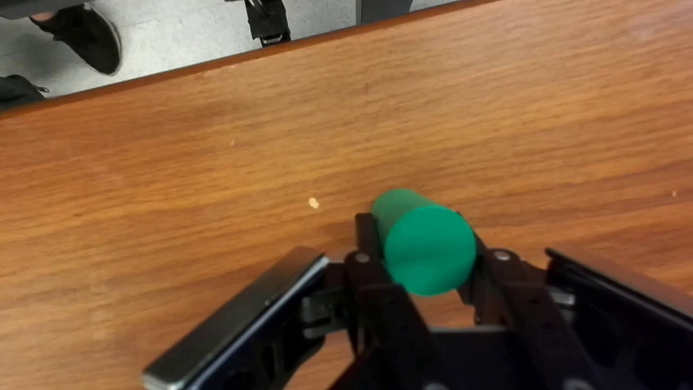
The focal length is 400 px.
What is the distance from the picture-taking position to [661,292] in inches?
4.08

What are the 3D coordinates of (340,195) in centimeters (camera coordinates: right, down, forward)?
(-0.3, 0.0, 19.2)

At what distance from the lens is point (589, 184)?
0.186m

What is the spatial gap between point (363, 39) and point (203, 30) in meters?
0.898

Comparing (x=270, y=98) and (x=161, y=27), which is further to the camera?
(x=161, y=27)

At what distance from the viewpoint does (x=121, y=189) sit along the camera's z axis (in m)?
0.197

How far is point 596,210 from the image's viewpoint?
0.615 feet

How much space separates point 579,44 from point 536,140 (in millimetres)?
46

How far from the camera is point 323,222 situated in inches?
7.65

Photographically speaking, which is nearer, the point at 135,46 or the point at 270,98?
the point at 270,98

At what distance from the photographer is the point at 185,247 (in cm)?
19.9

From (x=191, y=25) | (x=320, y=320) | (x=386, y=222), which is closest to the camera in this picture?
(x=320, y=320)

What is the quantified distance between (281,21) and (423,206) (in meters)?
0.200

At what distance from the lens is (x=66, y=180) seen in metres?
0.198

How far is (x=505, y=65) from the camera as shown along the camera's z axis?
0.598ft

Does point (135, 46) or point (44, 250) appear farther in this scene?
point (135, 46)

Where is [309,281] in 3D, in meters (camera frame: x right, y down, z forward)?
(-0.011, 0.024, 0.113)

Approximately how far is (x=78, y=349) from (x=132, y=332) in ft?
0.103

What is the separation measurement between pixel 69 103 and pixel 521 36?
217 millimetres

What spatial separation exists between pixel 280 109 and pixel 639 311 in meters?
0.155

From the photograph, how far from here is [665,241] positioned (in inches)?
7.38

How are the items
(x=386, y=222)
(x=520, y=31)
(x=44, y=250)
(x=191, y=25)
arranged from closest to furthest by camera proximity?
1. (x=386, y=222)
2. (x=520, y=31)
3. (x=44, y=250)
4. (x=191, y=25)

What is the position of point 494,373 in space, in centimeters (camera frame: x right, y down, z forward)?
(3.1, 3.7, 8.3)
